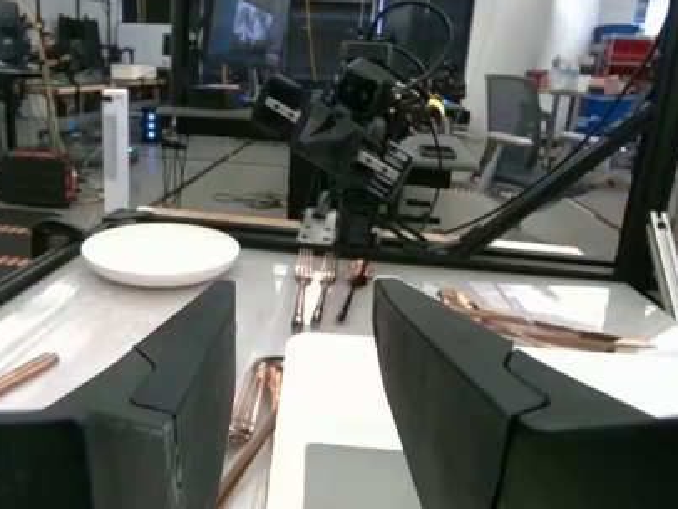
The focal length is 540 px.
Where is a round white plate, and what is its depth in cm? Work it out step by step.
Position in the image: (158, 255)
Endpoints: (84, 255), (236, 255)
Apparent span = 236 − 84 = 152 px
Physical span ≈ 18.7 cm
Depth = focal length × physical span ÷ apparent span = 540 × 18.7 ÷ 152 = 66.4 cm
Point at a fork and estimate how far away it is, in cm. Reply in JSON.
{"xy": [302, 268], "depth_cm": 70.4}
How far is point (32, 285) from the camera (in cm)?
62.3
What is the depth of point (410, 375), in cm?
8.7
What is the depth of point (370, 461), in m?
0.364
